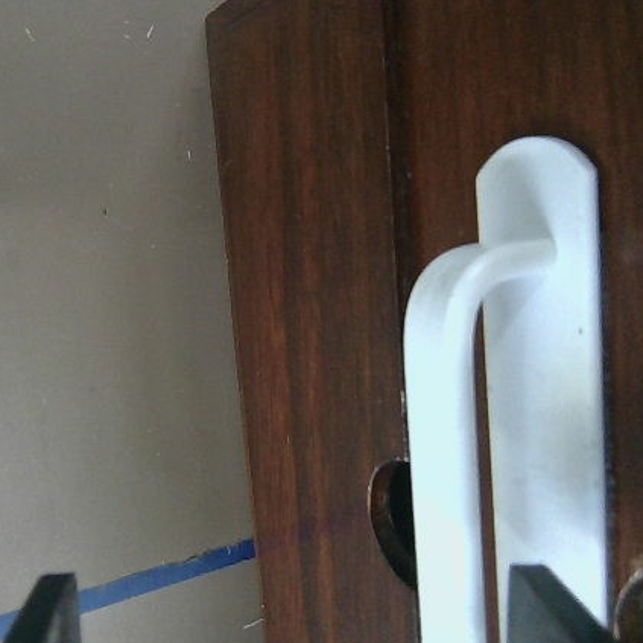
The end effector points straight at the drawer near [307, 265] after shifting 1.2 cm to the right and 7.2 cm up.
